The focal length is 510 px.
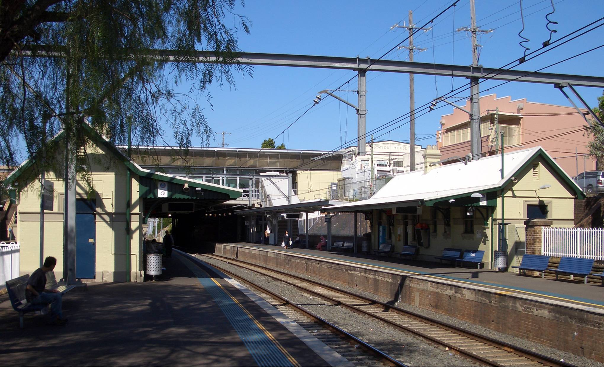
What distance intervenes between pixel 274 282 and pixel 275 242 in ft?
66.4

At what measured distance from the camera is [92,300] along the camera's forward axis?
11.7 meters

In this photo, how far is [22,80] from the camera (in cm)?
816

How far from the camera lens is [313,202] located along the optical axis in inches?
1120

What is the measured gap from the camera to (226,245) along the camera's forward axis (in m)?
40.8

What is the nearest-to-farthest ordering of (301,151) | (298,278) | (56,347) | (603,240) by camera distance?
(56,347) → (603,240) → (298,278) → (301,151)

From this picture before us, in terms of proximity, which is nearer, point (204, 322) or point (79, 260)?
point (204, 322)

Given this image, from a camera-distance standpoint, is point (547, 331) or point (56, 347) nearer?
point (56, 347)

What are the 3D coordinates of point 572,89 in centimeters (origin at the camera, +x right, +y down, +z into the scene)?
(719, -251, 1349)

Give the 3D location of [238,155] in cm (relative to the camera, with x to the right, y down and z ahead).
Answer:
(-636, -280, 5084)

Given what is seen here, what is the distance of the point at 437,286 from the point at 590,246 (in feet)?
16.2

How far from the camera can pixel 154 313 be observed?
1041cm

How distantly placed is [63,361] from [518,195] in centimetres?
1684

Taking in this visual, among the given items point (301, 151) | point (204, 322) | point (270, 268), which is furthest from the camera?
point (301, 151)

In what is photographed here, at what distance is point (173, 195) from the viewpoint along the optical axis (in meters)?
15.8

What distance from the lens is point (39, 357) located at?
7.07 meters

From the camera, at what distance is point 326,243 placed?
34.3 m

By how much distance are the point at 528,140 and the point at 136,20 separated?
38.1m

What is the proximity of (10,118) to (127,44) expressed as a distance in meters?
2.12

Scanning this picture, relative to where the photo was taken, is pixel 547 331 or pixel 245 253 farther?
pixel 245 253

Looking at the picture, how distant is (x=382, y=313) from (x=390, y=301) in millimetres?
2813

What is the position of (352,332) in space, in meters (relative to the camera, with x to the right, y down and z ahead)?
(1.05, 3.11, 10.57)

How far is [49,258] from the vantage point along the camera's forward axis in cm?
938
